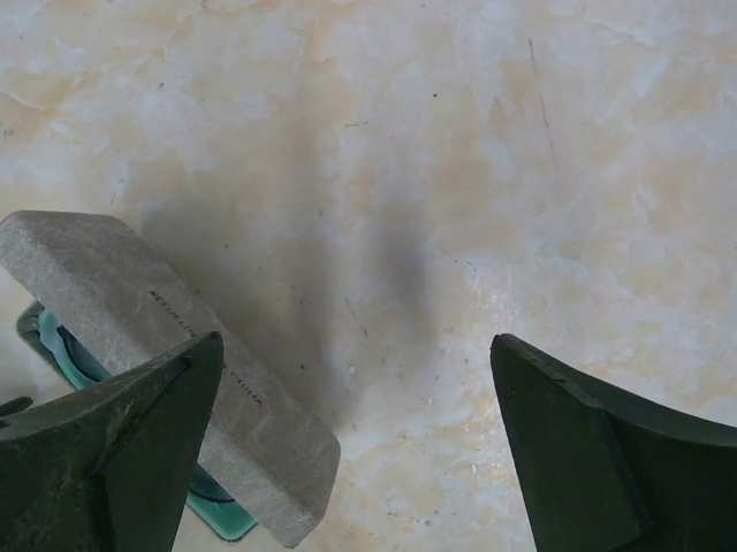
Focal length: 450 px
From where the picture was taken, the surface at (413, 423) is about nine inches away.
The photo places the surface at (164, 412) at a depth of four inches.
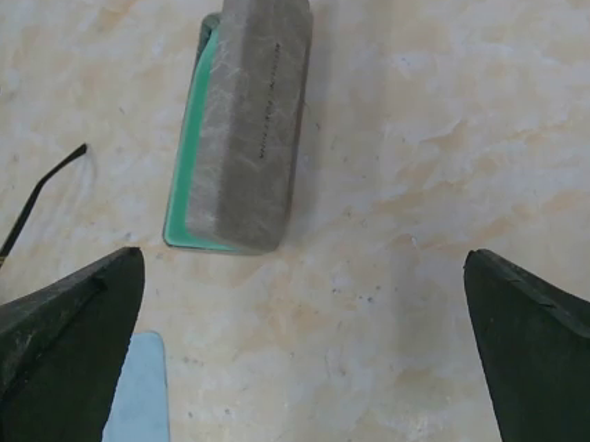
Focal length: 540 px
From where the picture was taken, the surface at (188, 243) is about thirteen inches away.
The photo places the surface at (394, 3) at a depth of thirteen inches.
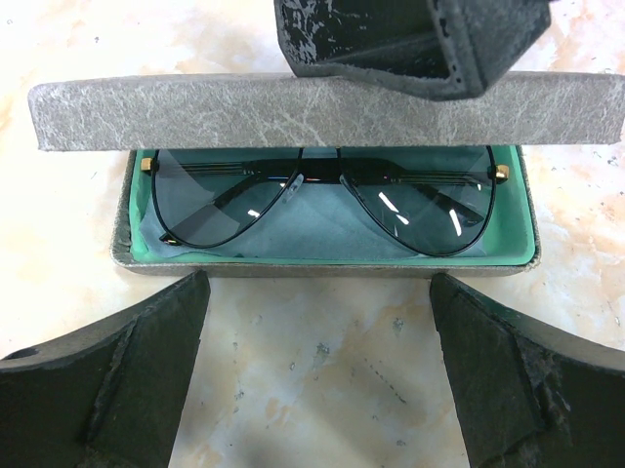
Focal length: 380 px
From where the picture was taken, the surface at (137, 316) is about four inches away.
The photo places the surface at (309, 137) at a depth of four inches.
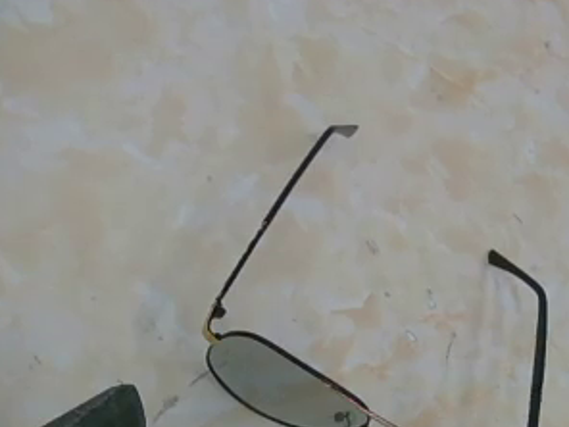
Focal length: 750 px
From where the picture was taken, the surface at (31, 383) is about ten inches away.
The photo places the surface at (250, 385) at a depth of eleven inches.
